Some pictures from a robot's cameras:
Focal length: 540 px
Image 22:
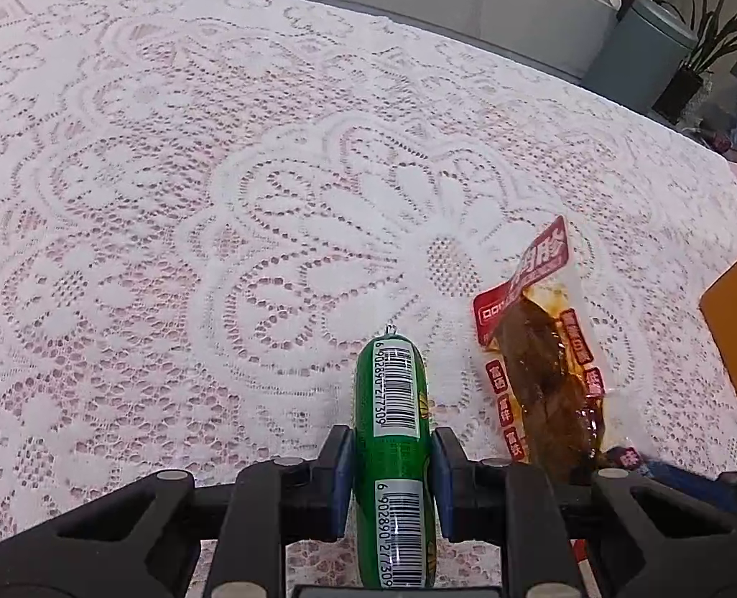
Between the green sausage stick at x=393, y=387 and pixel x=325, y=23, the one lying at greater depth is pixel x=325, y=23.
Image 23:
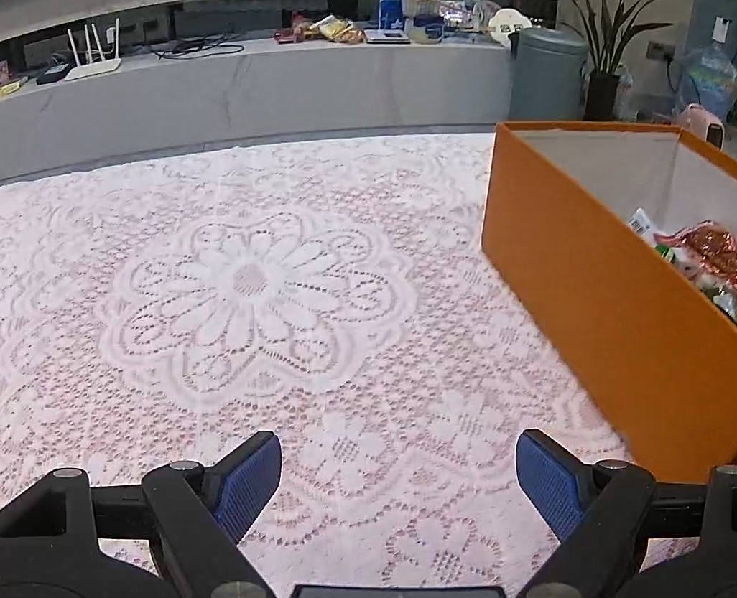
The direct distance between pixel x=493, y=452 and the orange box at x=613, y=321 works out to 10 cm.
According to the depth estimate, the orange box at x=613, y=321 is 29 cm from the camera.
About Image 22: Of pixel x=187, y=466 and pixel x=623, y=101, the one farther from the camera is pixel x=623, y=101.
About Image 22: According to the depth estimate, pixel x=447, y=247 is 28 cm from the camera.
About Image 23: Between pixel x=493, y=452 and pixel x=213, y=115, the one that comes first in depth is pixel x=493, y=452.
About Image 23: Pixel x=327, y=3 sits 181 cm from the camera.
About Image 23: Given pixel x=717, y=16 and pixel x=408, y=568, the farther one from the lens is pixel x=717, y=16.
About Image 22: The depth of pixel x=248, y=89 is 31 cm.
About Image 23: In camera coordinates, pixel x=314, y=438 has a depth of 31 cm.
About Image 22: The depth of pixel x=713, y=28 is 151 cm.
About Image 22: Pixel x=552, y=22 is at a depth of 149 cm.
